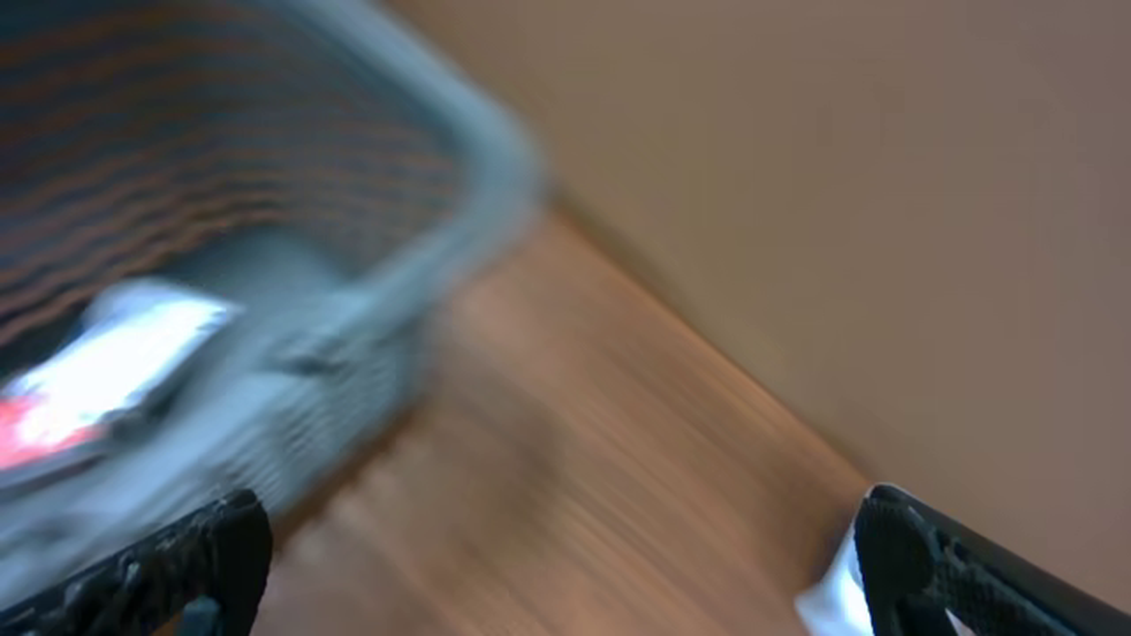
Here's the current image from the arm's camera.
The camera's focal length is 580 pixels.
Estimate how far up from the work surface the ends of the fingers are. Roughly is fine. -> The drop is 0.41 m.
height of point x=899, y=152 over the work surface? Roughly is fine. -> It's 0.30 m up.
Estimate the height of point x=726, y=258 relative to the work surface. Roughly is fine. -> Its height is 0.12 m.
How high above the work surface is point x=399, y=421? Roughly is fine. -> Its height is 0.00 m.
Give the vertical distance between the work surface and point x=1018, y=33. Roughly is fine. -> Its height is 0.39 m.
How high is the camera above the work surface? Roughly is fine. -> The camera is at 0.50 m.
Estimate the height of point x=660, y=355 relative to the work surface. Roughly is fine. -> Its height is 0.00 m.
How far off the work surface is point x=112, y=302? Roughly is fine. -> Its height is 0.03 m.
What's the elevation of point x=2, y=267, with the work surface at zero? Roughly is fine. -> It's 0.10 m up.
